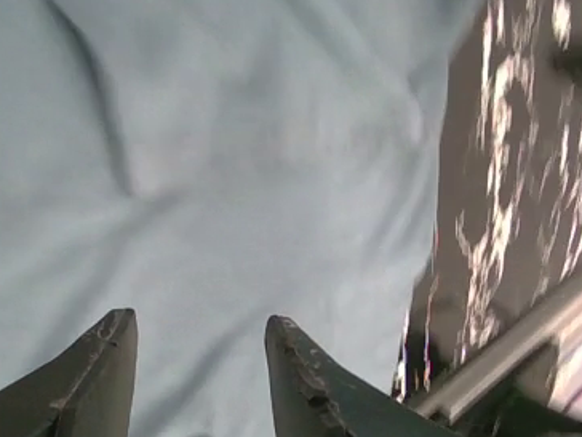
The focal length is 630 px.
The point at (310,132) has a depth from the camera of 32 centimeters.
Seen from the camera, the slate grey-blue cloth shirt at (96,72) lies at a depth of 23 centimeters.
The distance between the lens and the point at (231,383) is 32 centimeters.
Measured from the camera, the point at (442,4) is 37 centimeters away.
